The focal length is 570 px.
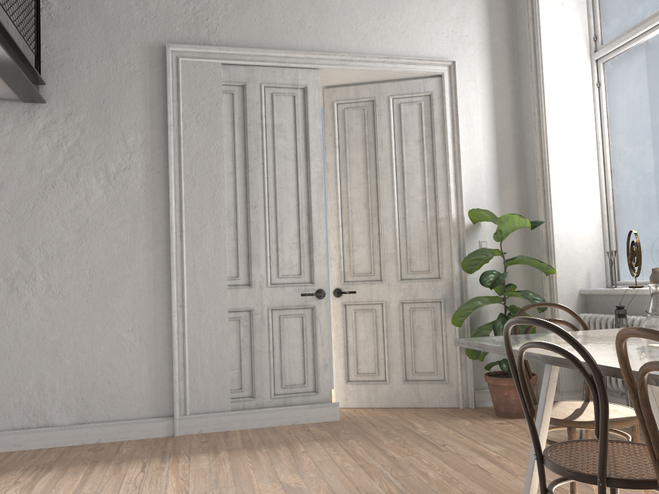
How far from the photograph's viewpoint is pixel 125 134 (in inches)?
167

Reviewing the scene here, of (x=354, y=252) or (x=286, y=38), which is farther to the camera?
(x=354, y=252)

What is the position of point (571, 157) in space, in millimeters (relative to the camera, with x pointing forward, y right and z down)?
(4687, 1985, -772)

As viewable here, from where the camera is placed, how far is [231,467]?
3.37 metres

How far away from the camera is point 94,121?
421cm

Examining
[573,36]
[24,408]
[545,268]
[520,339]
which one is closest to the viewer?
[520,339]

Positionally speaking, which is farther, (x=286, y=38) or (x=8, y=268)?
(x=286, y=38)

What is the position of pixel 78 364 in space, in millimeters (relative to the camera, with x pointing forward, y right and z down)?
(4069, -1787, 802)

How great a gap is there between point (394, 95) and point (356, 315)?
193cm

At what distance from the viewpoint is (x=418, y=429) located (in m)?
4.05

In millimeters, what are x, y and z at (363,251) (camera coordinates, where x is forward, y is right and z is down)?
(4944, 298, -1)

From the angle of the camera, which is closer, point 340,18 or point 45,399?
point 45,399

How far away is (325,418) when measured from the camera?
14.5ft

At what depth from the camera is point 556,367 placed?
2146 mm

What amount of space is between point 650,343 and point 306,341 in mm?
2837

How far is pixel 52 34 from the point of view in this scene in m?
4.18

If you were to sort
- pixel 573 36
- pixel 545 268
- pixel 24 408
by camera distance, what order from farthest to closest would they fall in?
pixel 573 36
pixel 545 268
pixel 24 408

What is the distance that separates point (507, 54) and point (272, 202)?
249 cm

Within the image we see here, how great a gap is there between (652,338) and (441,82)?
13.3 feet

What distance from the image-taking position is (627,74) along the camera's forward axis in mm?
4467

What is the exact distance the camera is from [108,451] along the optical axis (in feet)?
12.5

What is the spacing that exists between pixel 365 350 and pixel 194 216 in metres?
1.82

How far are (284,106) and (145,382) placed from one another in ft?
7.79
